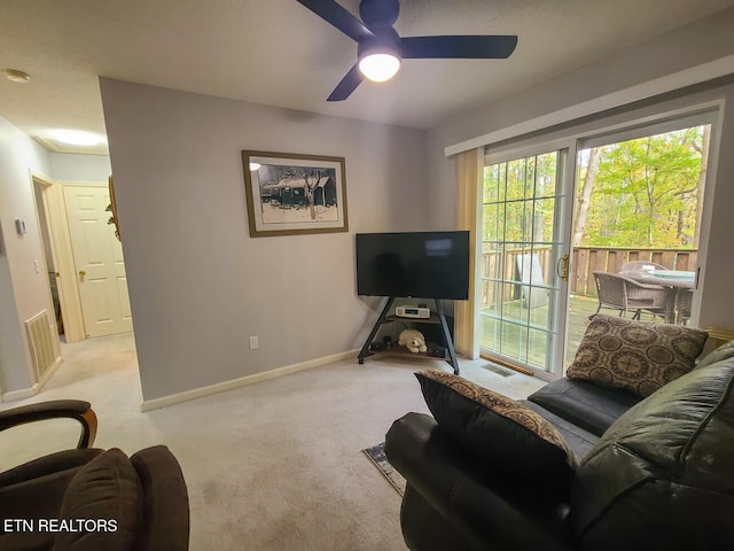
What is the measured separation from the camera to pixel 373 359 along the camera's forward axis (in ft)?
11.3

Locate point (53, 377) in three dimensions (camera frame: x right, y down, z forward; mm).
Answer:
(-3078, 996, 3195)

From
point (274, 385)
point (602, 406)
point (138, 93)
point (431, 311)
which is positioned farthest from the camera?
point (431, 311)

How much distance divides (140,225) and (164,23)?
1.35 m

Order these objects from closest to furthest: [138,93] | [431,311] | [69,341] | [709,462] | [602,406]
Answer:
[709,462] < [602,406] < [138,93] < [431,311] < [69,341]

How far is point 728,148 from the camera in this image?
1.78 meters

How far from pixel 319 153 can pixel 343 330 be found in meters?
1.79

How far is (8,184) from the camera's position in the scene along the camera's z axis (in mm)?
2863

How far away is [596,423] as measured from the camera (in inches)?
57.6

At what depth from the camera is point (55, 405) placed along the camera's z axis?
4.25 feet

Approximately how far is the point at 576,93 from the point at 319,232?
91.6 inches

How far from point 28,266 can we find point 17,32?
7.40 feet

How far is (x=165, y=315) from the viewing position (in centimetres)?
259

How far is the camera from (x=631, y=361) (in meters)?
1.67

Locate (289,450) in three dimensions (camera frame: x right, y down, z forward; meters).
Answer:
(-0.49, 1.10, 2.05)

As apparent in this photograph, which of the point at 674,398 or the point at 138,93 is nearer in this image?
the point at 674,398

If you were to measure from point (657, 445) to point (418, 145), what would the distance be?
3521 mm

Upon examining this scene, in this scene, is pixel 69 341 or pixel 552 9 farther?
pixel 69 341

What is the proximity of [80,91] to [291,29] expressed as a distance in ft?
6.15

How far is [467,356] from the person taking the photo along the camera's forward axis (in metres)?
3.44

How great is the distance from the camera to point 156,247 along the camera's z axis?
2.51m

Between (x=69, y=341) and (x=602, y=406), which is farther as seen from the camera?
(x=69, y=341)

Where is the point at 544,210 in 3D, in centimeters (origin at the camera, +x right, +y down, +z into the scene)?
(151, -55, 278)
